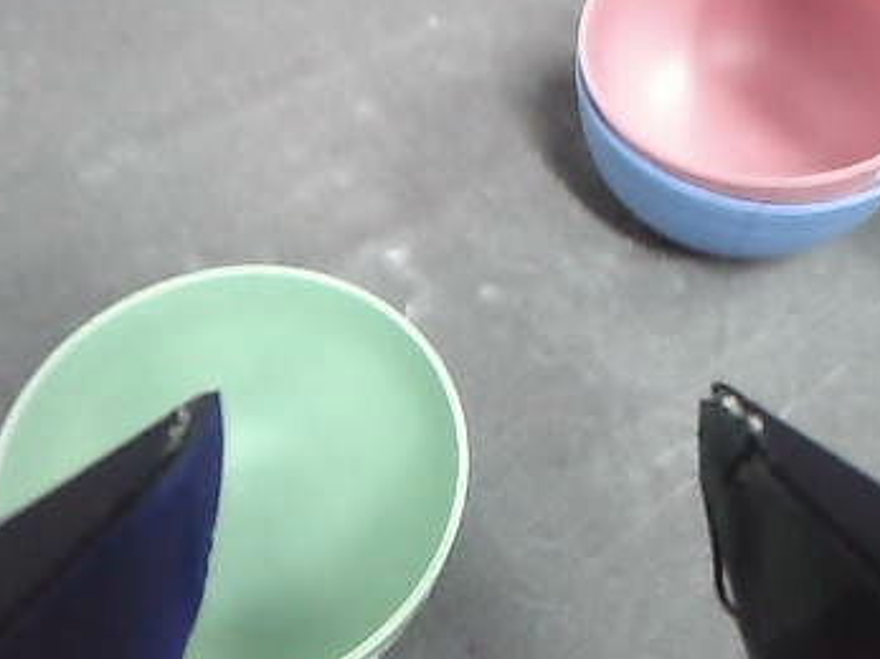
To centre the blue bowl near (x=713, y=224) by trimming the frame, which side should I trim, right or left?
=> left
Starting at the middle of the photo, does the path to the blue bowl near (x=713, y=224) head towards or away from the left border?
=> away from
